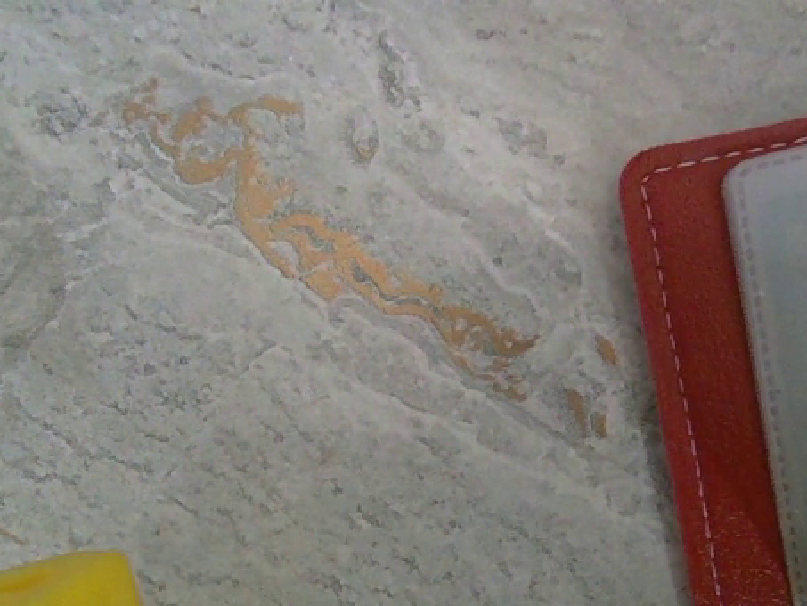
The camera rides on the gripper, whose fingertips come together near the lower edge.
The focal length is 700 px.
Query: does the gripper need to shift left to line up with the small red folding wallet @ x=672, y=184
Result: no
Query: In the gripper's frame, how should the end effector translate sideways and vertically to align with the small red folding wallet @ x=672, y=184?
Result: 2.7 cm right / 4.8 cm up
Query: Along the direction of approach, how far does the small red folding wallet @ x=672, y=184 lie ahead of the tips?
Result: 2.7 cm
